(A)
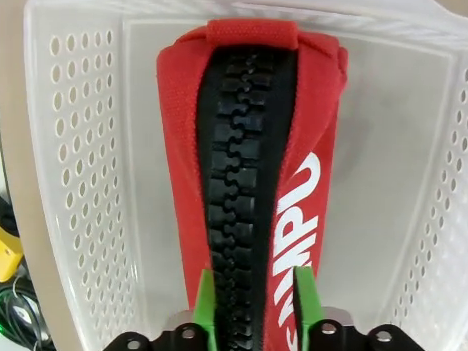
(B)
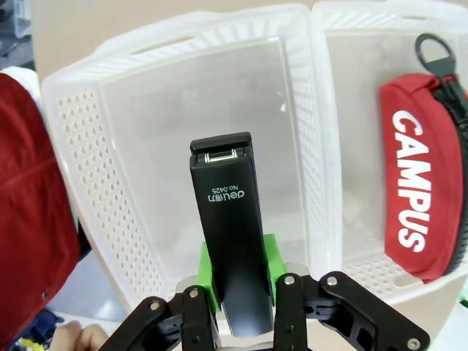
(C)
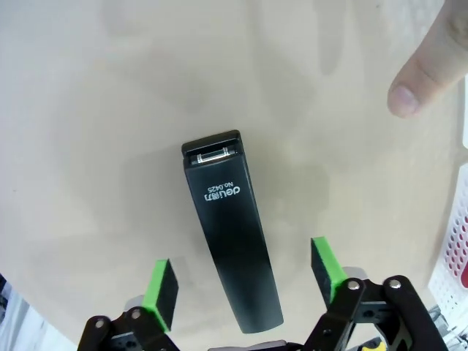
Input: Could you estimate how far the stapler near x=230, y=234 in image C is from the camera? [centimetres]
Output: 12.4
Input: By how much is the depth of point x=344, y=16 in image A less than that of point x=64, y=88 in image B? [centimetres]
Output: 4.9
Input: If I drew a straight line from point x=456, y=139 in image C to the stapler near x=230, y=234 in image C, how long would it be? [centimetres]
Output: 20.7
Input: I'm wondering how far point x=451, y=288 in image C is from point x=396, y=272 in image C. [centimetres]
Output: 8.1
